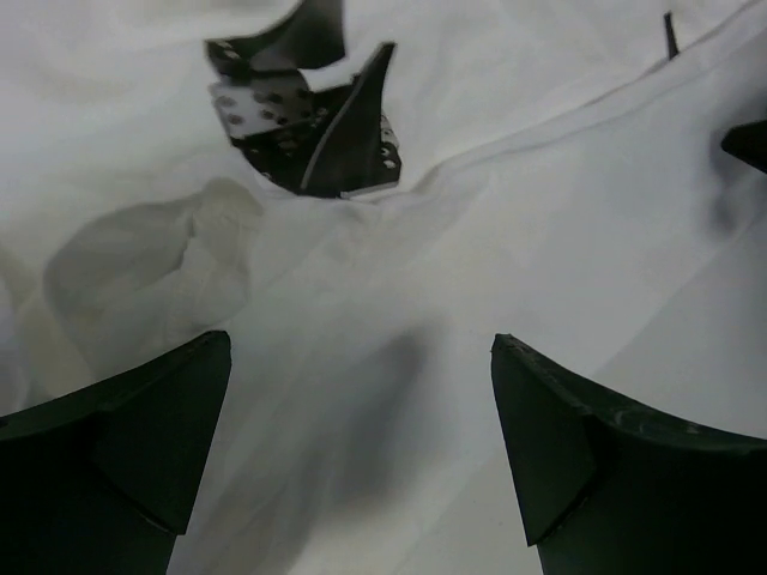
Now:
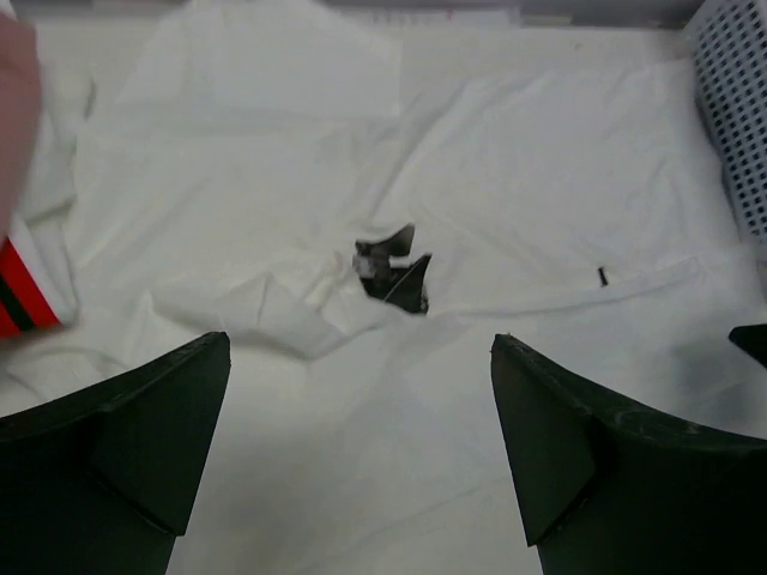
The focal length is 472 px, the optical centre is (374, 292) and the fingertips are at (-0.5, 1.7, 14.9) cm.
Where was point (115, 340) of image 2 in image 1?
out of view
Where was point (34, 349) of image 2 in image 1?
out of view
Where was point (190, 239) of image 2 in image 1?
out of view
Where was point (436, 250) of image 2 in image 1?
[401, 30]
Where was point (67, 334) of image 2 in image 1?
out of view
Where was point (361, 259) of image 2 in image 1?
[234, 93]
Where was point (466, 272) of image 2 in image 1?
[463, 70]
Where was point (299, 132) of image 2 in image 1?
out of view
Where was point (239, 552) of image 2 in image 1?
out of view
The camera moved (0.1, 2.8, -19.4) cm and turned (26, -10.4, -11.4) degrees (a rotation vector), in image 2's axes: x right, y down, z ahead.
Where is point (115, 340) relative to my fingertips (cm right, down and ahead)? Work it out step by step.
Same point in image 1: out of view, so can't triangulate
Estimated depth ~ 29.0 cm
Right of the camera ~ -16.1 cm
Down from the camera ~ 3.0 cm
From the fingertips = (right, down, depth) - fingertips = (-16.1, 3.0, 29.0) - (-0.5, 1.7, 14.9) = (-15.6, 1.3, 14.1) cm
Would the fingertips close on that exact spot? no
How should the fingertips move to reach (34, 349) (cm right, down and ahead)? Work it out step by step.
Same point in image 1: out of view, so can't triangulate
Estimated depth ~ 27.6 cm
Right of the camera ~ -20.2 cm
Down from the camera ~ 3.4 cm
From the fingertips = (right, down, depth) - fingertips = (-20.2, 3.4, 27.6) - (-0.5, 1.7, 14.9) = (-19.7, 1.7, 12.7) cm
Would the fingertips close on that exact spot? no
